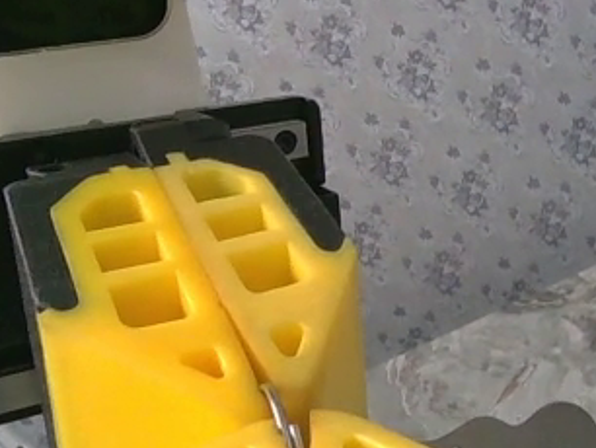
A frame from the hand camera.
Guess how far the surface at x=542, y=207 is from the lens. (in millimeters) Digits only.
757
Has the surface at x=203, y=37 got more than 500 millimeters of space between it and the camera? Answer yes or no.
yes
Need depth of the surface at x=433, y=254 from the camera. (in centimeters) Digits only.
76.8
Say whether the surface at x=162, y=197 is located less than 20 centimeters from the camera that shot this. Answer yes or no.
yes
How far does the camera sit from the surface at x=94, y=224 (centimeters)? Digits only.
12.9
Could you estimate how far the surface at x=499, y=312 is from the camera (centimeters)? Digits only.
72.2
